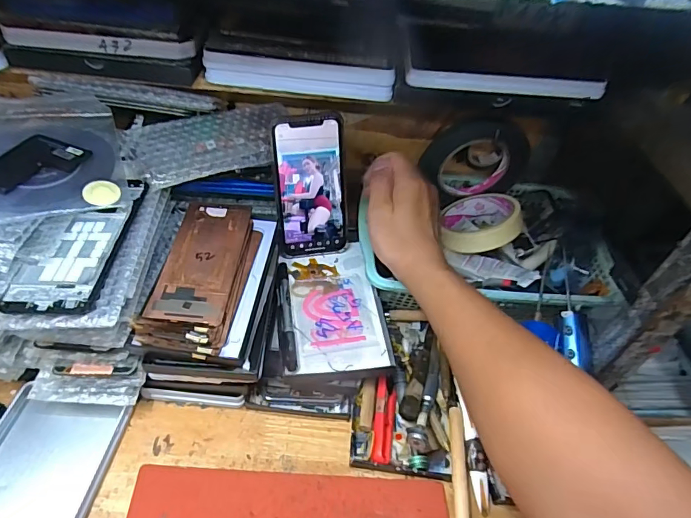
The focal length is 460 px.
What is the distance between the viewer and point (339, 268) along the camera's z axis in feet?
1.650

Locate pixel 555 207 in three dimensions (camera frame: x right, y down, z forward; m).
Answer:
(0.261, -0.064, 0.591)

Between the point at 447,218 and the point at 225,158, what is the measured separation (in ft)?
0.909

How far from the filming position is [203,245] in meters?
0.435

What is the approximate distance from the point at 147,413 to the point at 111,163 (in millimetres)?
233

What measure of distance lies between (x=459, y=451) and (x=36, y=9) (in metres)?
0.524

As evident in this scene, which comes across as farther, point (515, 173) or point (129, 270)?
point (515, 173)

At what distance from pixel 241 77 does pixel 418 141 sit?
22.6cm

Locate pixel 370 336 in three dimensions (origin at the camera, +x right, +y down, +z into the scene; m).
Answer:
(0.023, 0.075, 0.441)

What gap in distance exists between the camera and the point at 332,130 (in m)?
0.460

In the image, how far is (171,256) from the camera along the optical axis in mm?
423

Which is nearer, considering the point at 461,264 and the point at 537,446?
the point at 537,446

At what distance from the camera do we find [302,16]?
441 millimetres

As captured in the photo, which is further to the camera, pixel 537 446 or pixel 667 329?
pixel 667 329

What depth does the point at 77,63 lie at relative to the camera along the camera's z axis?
400 millimetres

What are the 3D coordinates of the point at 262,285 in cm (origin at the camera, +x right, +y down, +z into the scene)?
(-7.8, 2.4, 41.7)

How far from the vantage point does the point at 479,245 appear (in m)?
0.518

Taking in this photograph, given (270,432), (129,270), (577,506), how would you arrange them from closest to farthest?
(577,506) → (129,270) → (270,432)

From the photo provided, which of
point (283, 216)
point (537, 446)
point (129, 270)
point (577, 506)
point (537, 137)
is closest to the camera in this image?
point (577, 506)

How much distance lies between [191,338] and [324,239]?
20.2 centimetres

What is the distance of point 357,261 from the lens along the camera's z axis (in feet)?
1.665

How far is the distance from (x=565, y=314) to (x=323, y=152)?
0.931ft

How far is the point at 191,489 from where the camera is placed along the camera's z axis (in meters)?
0.357
